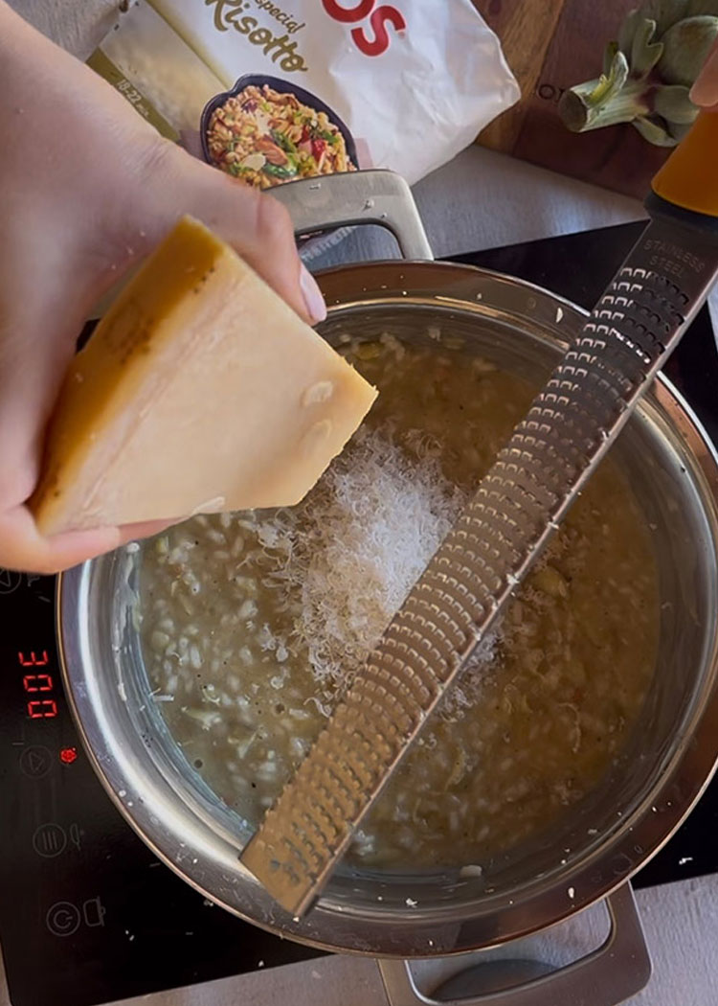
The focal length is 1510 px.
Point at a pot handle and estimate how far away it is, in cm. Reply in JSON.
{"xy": [357, 206], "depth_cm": 60.1}
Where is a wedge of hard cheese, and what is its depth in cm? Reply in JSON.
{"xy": [193, 399], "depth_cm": 47.2}
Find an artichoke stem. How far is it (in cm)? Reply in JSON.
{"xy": [601, 109], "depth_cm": 63.6}
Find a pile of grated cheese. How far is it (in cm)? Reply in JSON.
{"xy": [361, 547], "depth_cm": 62.6}
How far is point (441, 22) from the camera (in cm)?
66.7
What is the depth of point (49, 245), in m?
0.489
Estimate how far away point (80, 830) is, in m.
0.653
